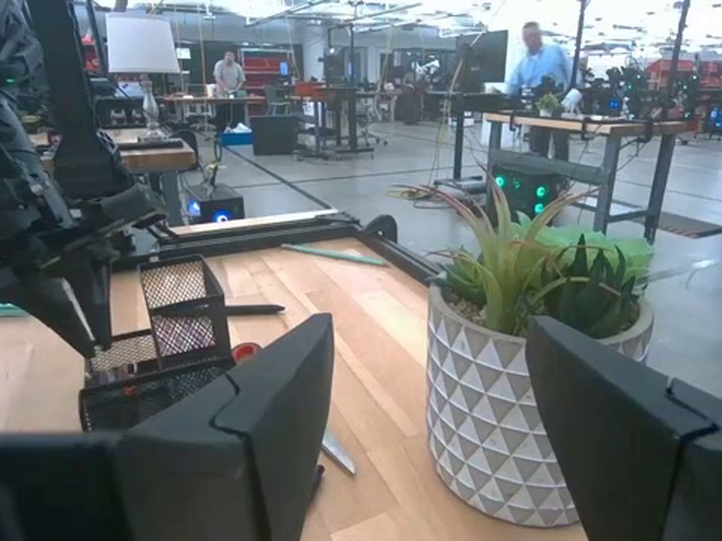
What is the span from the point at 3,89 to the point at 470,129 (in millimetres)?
4465

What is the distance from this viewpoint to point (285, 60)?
4734 mm

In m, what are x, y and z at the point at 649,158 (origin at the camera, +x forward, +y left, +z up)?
(3.431, -2.113, 0.822)

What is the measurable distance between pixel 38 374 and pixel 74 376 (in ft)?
0.111

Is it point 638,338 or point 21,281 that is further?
point 21,281

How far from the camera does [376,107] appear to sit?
4863mm

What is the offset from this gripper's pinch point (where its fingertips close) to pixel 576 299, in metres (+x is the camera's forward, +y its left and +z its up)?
(0.135, -0.095, 0.003)

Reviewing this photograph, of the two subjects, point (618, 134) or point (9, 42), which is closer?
point (9, 42)

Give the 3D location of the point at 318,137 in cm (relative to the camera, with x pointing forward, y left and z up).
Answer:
(486.9, 42.1, 132.8)

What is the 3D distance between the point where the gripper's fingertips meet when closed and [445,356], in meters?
0.177

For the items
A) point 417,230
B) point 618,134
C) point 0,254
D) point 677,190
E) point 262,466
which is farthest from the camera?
point 677,190

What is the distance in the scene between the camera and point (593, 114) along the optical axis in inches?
111.93

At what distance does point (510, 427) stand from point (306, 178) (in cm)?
420.5

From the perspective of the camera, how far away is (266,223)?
33.17 inches

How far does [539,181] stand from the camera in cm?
340.5

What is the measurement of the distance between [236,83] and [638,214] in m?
3.664

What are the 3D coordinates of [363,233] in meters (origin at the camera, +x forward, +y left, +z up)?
(0.789, -0.005, 0.060)

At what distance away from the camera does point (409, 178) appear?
14.029ft

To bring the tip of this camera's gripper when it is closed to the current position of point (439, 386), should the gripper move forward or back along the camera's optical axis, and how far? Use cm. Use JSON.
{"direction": "forward", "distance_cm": 18.4}

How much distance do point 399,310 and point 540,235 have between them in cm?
29.8

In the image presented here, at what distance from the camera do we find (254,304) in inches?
22.85

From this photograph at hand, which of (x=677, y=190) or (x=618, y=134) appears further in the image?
(x=677, y=190)

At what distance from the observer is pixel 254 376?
7.6 centimetres

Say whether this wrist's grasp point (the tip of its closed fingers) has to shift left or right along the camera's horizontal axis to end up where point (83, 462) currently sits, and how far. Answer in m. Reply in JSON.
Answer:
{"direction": "left", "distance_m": 0.036}

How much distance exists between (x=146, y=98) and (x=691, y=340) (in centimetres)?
254.9

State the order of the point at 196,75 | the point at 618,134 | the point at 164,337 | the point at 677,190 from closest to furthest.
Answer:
1. the point at 164,337
2. the point at 618,134
3. the point at 677,190
4. the point at 196,75

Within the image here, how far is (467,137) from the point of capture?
4472 millimetres
